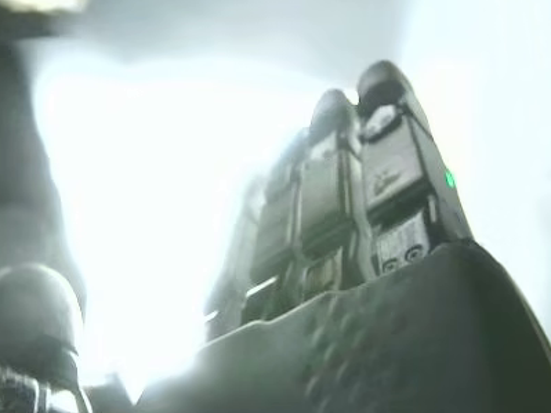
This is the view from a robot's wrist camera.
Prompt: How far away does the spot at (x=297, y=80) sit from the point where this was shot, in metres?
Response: About 0.425 m.

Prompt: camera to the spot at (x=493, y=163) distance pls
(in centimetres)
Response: About 33.3 cm.

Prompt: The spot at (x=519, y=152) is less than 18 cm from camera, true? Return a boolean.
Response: False

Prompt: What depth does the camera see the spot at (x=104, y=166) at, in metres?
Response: About 0.595 m.

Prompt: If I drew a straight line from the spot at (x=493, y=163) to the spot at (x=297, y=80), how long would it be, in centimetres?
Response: About 18.2 cm.

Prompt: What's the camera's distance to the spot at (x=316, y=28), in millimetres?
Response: About 406 mm.

